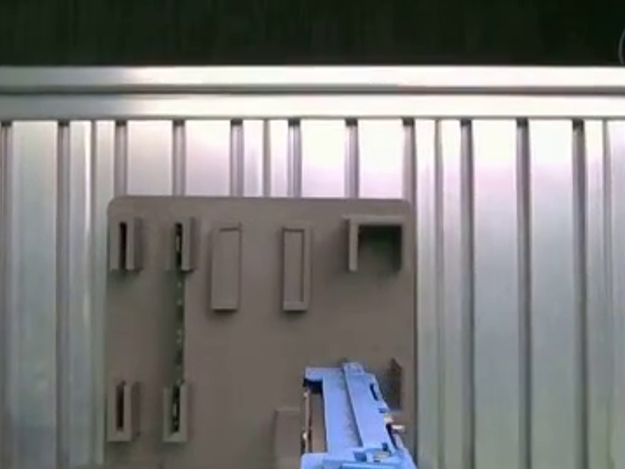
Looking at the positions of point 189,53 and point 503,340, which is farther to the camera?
point 189,53

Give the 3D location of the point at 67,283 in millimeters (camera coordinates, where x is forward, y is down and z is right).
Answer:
(470, 33, -167)

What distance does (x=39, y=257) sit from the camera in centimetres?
47.0

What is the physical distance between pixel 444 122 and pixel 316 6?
33.85 inches

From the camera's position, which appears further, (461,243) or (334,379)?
(461,243)

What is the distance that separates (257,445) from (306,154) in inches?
7.85

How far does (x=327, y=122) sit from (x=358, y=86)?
3.3cm

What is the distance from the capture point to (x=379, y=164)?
0.48 meters

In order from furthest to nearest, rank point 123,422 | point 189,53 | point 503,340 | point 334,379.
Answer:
point 189,53 > point 503,340 > point 123,422 > point 334,379

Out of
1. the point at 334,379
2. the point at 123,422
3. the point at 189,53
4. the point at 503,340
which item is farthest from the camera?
the point at 189,53

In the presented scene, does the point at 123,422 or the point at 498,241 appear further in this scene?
the point at 498,241

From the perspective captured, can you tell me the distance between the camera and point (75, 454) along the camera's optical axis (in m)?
0.47

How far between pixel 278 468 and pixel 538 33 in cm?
106.4

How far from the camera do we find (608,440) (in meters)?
0.48

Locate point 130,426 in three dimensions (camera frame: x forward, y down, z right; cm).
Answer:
(44.1, 12.2, -11.6)

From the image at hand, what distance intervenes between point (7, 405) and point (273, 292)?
19.8cm

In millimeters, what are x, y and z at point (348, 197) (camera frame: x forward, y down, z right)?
(474, -25, 25)

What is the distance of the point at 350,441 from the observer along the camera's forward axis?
6.59 inches

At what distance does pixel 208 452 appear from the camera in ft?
1.51

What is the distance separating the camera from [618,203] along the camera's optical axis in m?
0.48

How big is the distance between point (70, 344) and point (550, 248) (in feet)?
1.10

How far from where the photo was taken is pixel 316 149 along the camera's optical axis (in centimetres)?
47.5

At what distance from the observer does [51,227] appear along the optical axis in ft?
1.54
